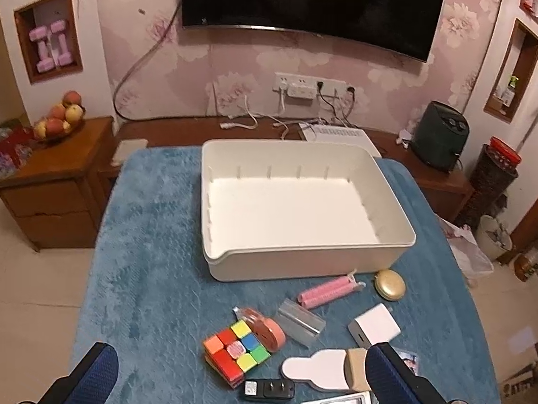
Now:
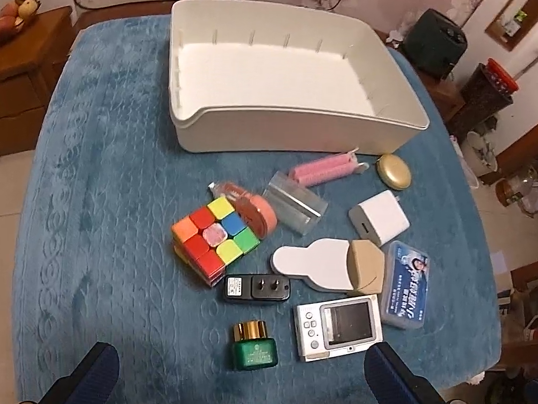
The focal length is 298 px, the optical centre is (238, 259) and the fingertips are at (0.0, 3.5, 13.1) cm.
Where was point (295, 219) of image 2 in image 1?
[302, 335]
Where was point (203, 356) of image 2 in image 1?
out of view
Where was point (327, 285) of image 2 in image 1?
[327, 386]
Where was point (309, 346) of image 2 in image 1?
out of view
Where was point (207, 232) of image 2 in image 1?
[230, 347]
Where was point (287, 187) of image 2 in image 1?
[294, 310]
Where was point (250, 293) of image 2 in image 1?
[262, 393]
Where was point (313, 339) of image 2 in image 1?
out of view
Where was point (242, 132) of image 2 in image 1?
[260, 267]
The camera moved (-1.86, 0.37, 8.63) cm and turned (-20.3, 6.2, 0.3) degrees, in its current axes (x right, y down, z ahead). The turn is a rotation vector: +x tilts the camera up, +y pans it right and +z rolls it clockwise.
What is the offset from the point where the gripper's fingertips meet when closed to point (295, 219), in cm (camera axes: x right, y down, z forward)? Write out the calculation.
Match in image 1: (302, 335)
Lens distortion: small
Without the rotation = (302, 335) rotated by (20.3, -6.2, -0.3) degrees = (268, 227)
Disparity in x = 268 - 295 = -27 px
Pixels from centre = 268 - 238 = 30 px
Depth = (focal length · move right - pixels from centre · move ahead) / disparity = (298 · (-1.86) - 30 · 8.63) / (-27) = (-554.28 - 258.9) / (-27) = -813.18 / (-27) = 30.1 cm
Right of the camera ≈ 5.9 cm
Down from the camera ≈ -4.1 cm
From the fingertips = (right, down, depth) - fingertips = (5.9, -4.1, 30.1) - (0.0, 3.5, 13.1) = (5.9, -7.6, 17.0) cm
Between the fingers? no
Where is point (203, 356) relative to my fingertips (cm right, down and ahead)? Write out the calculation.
Match in image 1: out of view, so can't triangulate
Depth ≈ 27.2 cm
Right of the camera ≈ -3.3 cm
Down from the camera ≈ 9.3 cm
From the fingertips = (right, down, depth) - fingertips = (-3.3, 9.3, 27.2) - (0.0, 3.5, 13.1) = (-3.3, 5.8, 14.1) cm
Between the fingers? no
